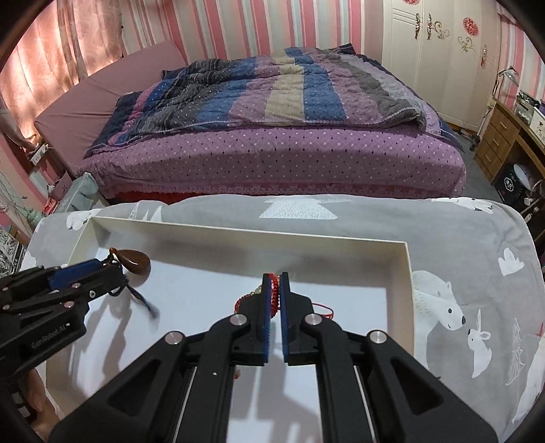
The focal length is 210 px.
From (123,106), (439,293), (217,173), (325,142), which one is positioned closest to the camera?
(439,293)

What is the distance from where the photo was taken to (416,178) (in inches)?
28.45

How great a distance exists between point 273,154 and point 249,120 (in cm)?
18.6

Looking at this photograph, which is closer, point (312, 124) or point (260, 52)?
point (312, 124)

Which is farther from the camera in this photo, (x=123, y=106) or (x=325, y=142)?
(x=123, y=106)

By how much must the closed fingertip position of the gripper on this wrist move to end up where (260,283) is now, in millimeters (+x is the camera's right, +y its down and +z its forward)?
(-11, 11, 33)

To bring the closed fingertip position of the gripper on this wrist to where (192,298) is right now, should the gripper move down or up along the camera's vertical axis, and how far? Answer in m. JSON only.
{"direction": "down", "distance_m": 0.026}

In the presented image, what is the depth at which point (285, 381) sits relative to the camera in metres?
0.118

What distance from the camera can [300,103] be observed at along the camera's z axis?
766 millimetres

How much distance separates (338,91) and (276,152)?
49.0 centimetres

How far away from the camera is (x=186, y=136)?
82.3cm

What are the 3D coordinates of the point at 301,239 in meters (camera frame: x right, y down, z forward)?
(0.020, 0.011, 0.147)

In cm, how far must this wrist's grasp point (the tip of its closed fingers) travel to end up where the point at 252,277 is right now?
4.1

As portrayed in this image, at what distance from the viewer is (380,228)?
0.179 m

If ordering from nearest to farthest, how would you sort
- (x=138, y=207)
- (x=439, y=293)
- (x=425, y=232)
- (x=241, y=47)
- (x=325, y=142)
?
(x=439, y=293) < (x=425, y=232) < (x=138, y=207) < (x=325, y=142) < (x=241, y=47)

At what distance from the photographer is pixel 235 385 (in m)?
0.117

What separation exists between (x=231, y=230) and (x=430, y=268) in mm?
178

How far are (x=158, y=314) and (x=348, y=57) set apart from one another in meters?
2.199

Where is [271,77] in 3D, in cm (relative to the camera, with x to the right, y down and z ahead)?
(-0.9, -88.0, 104.6)

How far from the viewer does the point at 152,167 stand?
851 millimetres

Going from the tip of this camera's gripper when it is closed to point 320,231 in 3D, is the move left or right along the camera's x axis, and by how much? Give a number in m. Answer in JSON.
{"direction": "right", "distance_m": 0.040}

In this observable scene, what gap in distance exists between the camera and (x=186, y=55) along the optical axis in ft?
5.989

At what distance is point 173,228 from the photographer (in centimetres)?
16.3

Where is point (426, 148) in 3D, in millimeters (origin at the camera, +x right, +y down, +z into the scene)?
(626, -309, 647)

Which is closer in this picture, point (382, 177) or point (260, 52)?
point (382, 177)

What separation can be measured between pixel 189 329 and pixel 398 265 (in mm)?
170

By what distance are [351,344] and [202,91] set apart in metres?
1.391
